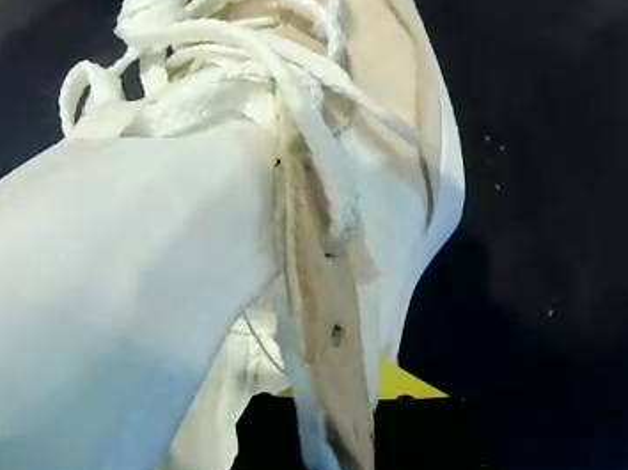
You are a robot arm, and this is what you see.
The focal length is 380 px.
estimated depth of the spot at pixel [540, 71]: 20.9 centimeters
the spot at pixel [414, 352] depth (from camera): 22.3 centimeters
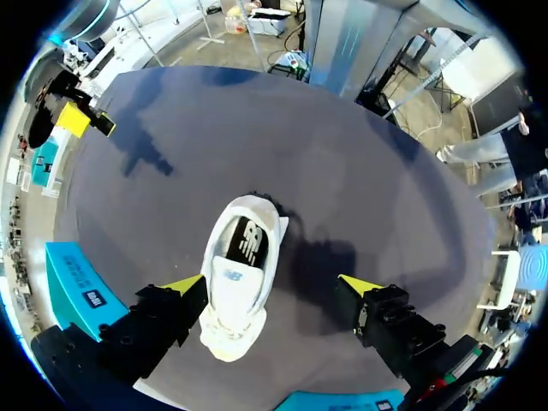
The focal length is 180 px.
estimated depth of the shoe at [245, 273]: 20.5 centimeters
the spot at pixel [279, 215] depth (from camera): 29.6 centimeters
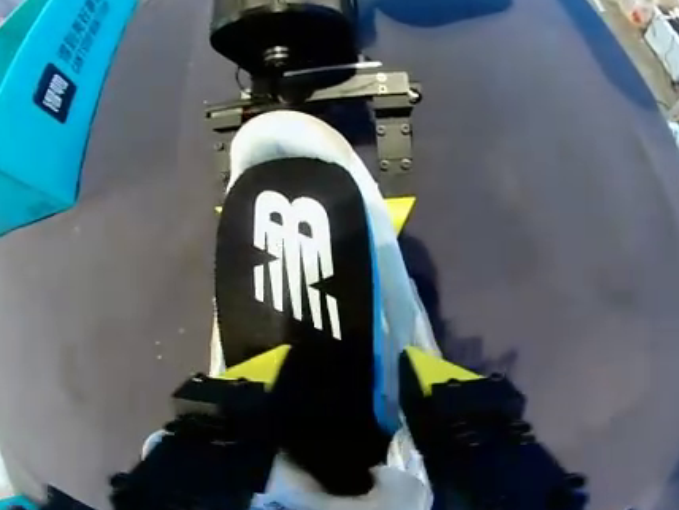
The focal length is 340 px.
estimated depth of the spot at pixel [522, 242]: 21.7 centimeters
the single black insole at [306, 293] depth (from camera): 11.1 centimeters
